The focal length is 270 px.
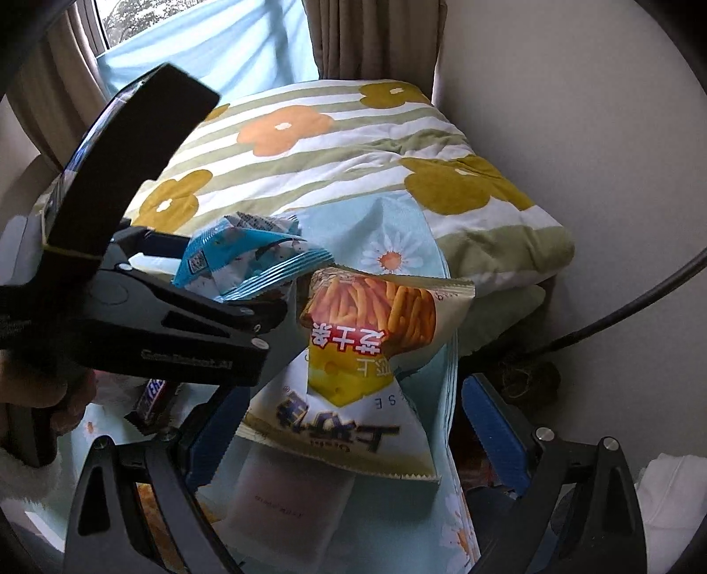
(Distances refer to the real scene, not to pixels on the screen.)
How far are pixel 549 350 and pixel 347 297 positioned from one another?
0.44m

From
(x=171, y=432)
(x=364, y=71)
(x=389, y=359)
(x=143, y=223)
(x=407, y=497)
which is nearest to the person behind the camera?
(x=171, y=432)

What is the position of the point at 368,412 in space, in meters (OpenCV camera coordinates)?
(0.006, 0.047, 0.109)

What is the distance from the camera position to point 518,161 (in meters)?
0.57

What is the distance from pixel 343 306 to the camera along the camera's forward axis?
0.13 m

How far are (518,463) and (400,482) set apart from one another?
105mm

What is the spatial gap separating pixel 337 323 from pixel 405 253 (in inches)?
4.65

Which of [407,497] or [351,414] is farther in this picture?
[407,497]

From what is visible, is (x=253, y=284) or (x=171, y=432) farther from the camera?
(x=253, y=284)

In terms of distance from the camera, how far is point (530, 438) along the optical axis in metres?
0.07

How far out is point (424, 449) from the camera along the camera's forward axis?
117 millimetres

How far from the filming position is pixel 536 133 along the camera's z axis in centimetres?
46.2

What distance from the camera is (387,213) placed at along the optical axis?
0.801 feet

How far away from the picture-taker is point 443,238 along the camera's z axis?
0.39 m

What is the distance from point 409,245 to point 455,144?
0.52m

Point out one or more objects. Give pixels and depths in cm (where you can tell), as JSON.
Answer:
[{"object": "striped flower quilt", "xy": [353, 145], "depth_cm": 58.9}, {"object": "black cable", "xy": [640, 300]}, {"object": "white packet", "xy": [282, 499], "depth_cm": 12.0}]

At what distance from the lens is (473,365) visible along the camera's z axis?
1.854 ft

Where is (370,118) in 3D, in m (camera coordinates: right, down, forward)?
(0.049, -0.518, 0.643)
